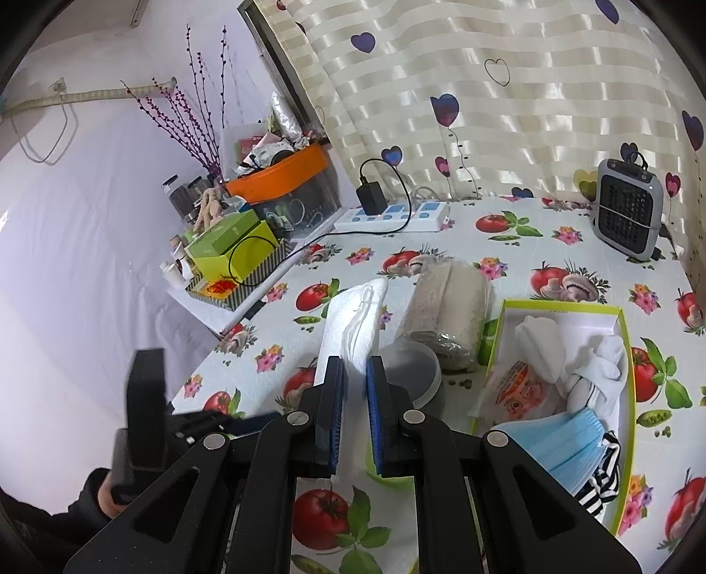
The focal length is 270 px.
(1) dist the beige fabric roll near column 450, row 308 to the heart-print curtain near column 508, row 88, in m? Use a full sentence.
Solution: The real-world distance between the beige fabric roll near column 450, row 308 and the heart-print curtain near column 508, row 88 is approximately 0.394 meters.
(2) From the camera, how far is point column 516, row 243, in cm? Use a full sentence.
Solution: The distance from the camera to point column 516, row 243 is 36.9 centimeters.
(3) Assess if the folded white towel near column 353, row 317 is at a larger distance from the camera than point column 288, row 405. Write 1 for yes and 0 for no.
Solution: 0
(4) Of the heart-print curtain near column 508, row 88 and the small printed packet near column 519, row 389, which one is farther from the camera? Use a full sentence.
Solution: Of the two, the small printed packet near column 519, row 389 and the heart-print curtain near column 508, row 88, the farther is the heart-print curtain.
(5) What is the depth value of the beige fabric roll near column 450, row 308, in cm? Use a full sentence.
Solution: The distance between the lens and the beige fabric roll near column 450, row 308 is 25.0 centimeters.
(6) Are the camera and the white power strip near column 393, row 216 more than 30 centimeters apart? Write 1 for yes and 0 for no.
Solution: 1
